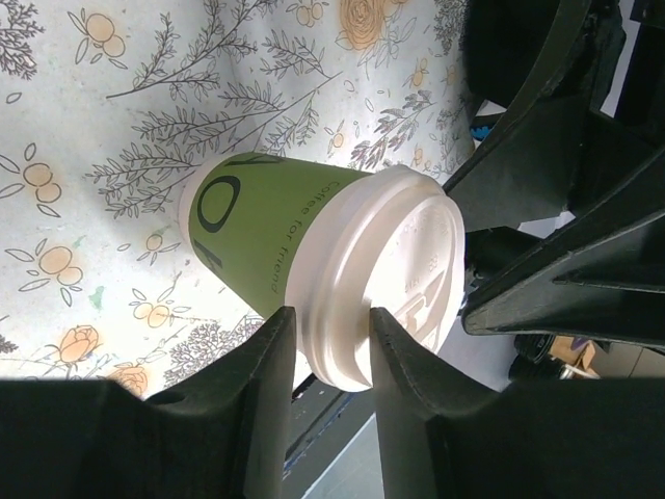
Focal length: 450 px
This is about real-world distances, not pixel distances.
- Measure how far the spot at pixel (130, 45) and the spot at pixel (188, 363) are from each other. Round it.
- approximately 17 cm
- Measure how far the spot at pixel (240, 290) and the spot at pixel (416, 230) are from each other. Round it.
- approximately 8 cm
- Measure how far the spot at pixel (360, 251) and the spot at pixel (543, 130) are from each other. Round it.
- approximately 11 cm
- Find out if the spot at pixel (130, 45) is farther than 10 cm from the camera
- yes
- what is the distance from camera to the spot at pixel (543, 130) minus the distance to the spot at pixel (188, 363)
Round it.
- approximately -8 cm
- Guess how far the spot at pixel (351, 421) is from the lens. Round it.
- approximately 43 cm
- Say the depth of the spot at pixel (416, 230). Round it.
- approximately 16 cm
